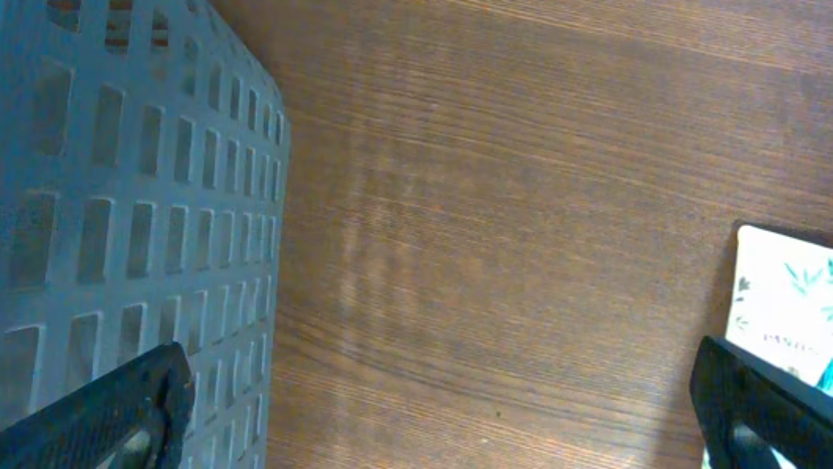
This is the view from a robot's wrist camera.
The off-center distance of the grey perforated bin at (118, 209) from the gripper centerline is 108 millimetres to the left.
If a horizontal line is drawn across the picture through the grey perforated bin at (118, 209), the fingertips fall below it.
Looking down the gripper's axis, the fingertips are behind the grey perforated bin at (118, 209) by 76 millimetres.
